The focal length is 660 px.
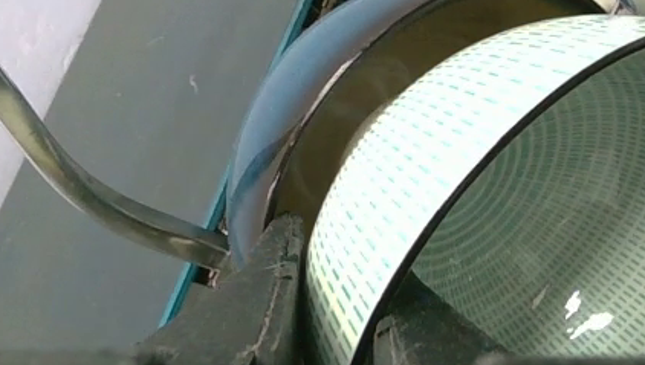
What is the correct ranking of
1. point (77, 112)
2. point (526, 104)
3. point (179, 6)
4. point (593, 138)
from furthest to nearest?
1. point (77, 112)
2. point (179, 6)
3. point (593, 138)
4. point (526, 104)

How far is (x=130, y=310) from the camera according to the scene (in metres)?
0.366

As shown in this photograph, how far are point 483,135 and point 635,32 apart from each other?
31mm

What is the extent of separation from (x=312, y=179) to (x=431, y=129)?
0.044 m

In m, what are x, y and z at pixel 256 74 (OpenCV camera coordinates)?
(-0.036, -0.061, 0.367)

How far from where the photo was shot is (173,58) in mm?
442

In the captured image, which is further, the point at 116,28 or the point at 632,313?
the point at 116,28

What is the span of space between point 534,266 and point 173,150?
0.909ft

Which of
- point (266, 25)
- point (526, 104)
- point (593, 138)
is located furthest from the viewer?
point (266, 25)

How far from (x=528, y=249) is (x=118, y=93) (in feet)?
1.248

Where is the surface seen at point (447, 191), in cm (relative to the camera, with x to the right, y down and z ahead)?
(1.7, 0.1, 9.1)

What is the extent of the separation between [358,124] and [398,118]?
0.099 ft

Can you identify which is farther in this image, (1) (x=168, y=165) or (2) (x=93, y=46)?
(2) (x=93, y=46)

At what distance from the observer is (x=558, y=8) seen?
0.508ft

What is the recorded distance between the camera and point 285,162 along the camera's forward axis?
142mm

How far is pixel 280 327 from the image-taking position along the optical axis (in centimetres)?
8.7

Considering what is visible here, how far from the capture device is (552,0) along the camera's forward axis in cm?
15.3

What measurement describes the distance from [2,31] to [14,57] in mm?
23

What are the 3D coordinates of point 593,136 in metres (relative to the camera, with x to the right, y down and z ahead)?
(0.064, -0.011, 0.153)

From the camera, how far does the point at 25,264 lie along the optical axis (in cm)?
47.8

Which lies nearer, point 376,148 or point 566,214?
point 376,148

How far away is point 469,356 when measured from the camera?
75 mm

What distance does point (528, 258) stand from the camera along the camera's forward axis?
164 millimetres
